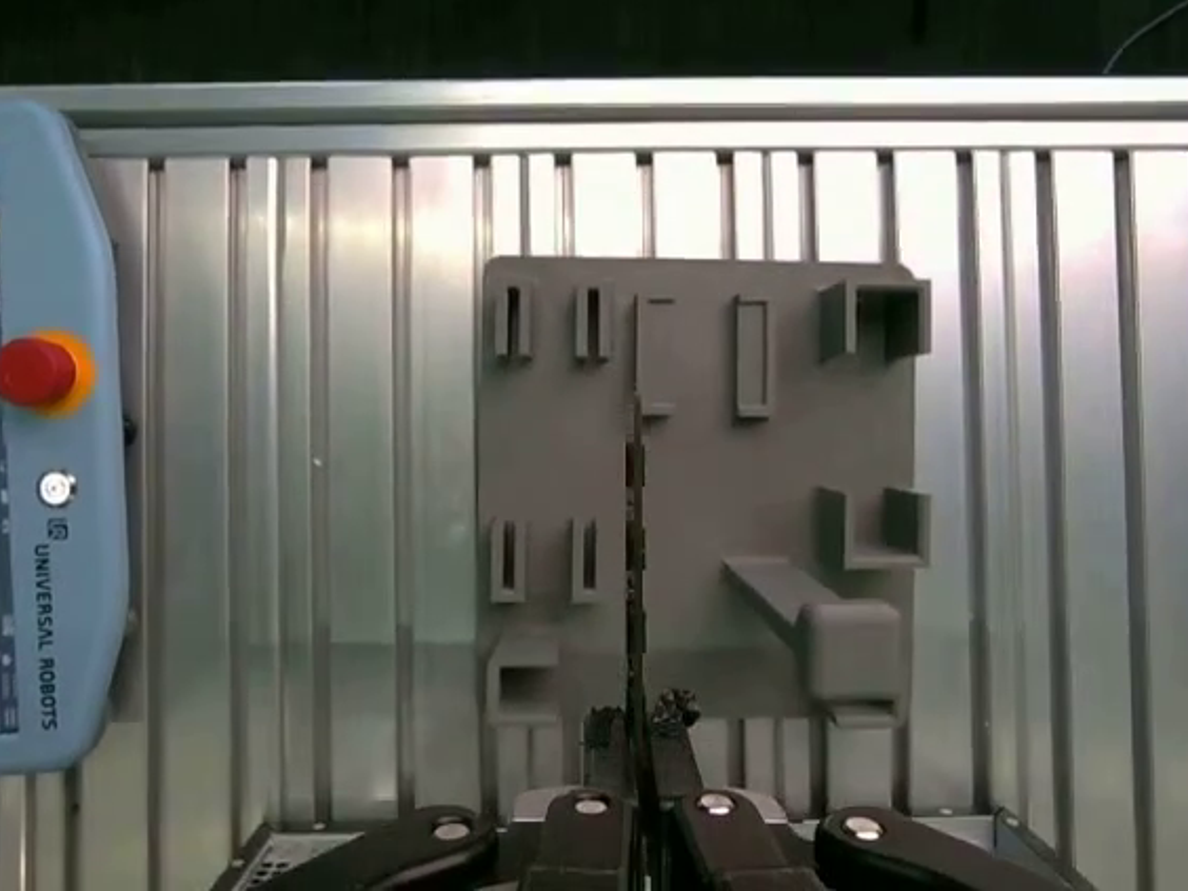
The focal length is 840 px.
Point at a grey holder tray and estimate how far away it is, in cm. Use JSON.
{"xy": [767, 369], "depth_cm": 38.5}
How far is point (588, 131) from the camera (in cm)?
40.6
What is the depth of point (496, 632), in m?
0.39
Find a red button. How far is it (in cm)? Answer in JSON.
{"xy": [32, 369], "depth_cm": 33.6}
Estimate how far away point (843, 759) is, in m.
0.40
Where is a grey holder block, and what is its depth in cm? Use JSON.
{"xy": [904, 510], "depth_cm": 37.5}
